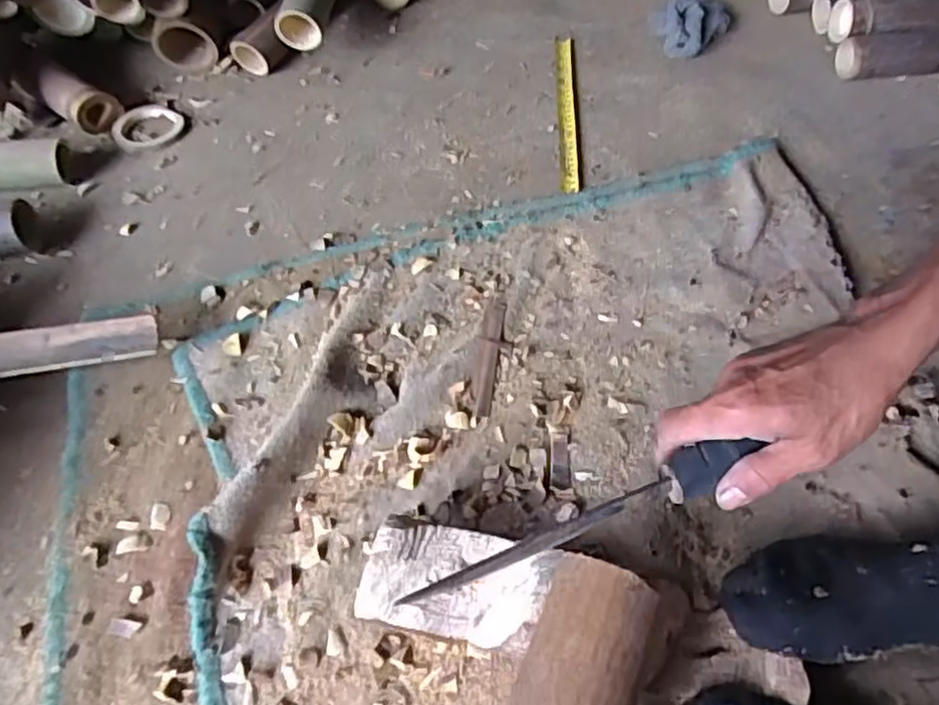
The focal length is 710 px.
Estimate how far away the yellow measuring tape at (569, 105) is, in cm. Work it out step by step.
Edges: (563, 36), (571, 193)
True size ~ 19.9 cm
Size in pixels = sqrt((571 - 563)**2 + (193 - 36)**2) = 157 px
Distance from the camera = focal length * true size / size in pixels = 710 * 19.9 / 157 = 90.0 cm
